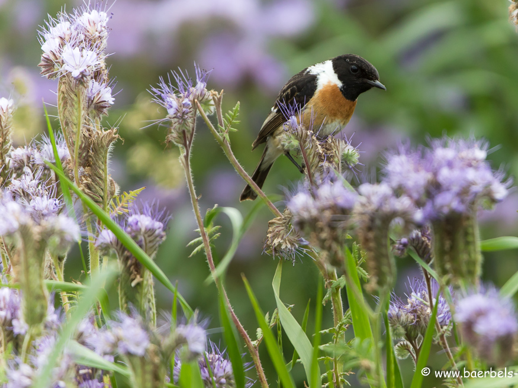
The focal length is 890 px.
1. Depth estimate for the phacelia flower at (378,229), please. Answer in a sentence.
Along the camera's viewing axis, the phacelia flower at (378,229) is 0.462 metres out.
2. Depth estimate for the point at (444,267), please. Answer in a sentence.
Along the camera's viewing axis, the point at (444,267) is 0.464 metres out.
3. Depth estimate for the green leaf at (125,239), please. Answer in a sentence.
Along the camera's viewing axis, the green leaf at (125,239) is 0.491 metres out.
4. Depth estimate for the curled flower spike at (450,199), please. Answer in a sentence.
Along the camera's viewing axis, the curled flower spike at (450,199) is 0.448 metres out.
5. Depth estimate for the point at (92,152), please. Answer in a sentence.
Along the camera's viewing axis, the point at (92,152) is 0.613 metres out.
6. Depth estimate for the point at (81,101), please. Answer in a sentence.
Along the camera's viewing axis, the point at (81,101) is 0.602 metres out.
